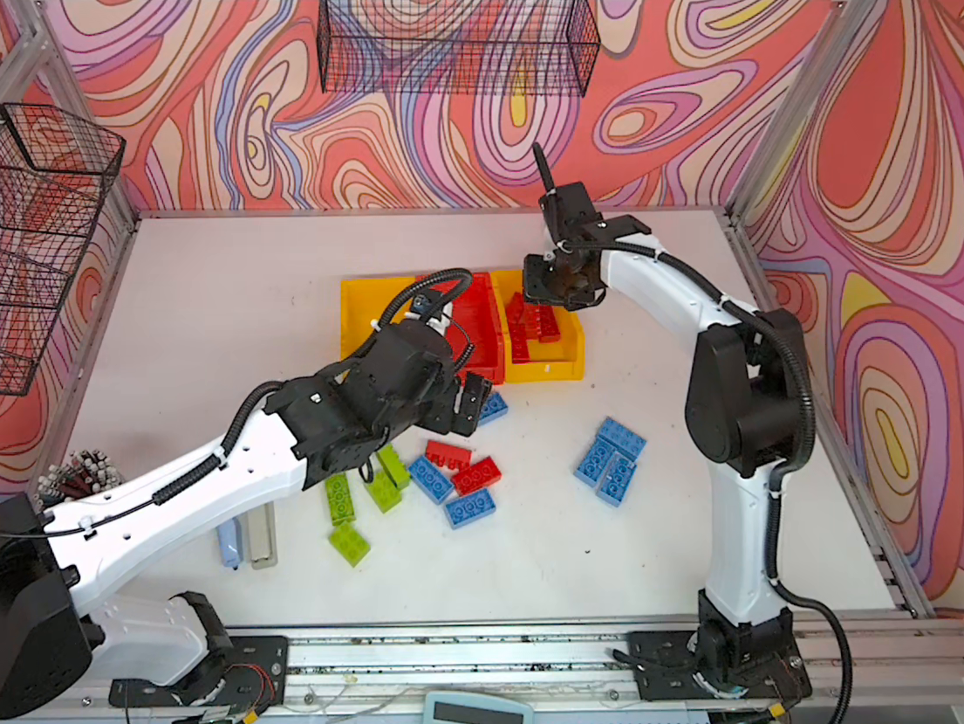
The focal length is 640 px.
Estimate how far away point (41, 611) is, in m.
0.385
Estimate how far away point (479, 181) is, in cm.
124.6
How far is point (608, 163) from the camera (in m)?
1.208
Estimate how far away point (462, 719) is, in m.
0.692
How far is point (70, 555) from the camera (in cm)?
41.4
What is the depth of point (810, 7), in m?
0.980
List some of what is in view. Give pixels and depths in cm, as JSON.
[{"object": "blue lego brick", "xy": [615, 437], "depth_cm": 92.6}, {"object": "blue lego brick", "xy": [615, 483], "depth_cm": 88.3}, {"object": "green lego brick", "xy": [354, 548], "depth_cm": 83.2}, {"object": "blue lego brick", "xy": [596, 460], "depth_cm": 90.0}]
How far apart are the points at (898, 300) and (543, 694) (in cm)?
69.5
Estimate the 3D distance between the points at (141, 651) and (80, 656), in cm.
13.1
